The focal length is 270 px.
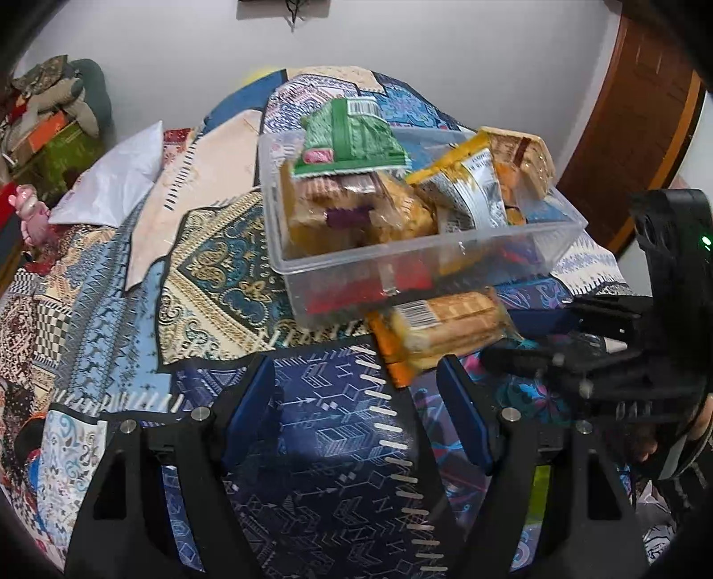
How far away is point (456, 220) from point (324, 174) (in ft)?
0.280

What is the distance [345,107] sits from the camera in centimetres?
12.6

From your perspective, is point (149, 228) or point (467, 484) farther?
point (149, 228)

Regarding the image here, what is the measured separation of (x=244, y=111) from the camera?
344mm

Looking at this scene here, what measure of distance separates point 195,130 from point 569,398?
822mm

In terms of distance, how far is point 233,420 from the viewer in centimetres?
6.7

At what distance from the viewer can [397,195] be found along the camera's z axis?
17.5cm

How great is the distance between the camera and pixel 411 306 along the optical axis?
172 mm

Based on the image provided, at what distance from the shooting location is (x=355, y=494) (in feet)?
0.357

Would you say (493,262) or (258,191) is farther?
(258,191)

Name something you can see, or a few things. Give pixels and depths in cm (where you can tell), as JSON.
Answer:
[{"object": "clear plastic box", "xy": [419, 249]}, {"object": "white pillow", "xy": [116, 178]}, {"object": "green packet", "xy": [352, 133], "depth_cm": 12.3}, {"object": "yellow packet", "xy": [463, 187], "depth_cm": 14.9}, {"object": "patterned bedspread", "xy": [214, 276], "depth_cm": 19.8}]

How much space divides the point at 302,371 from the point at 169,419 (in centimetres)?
9.5

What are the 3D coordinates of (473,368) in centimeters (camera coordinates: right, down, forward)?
(7.5, 5.2, 15.9)

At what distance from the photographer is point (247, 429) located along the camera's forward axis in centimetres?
7.4

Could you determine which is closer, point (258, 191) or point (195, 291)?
point (195, 291)

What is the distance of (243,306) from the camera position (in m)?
0.182

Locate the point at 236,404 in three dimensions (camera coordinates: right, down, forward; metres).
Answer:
(-0.038, 0.036, 0.074)

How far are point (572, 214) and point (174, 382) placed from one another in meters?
0.344
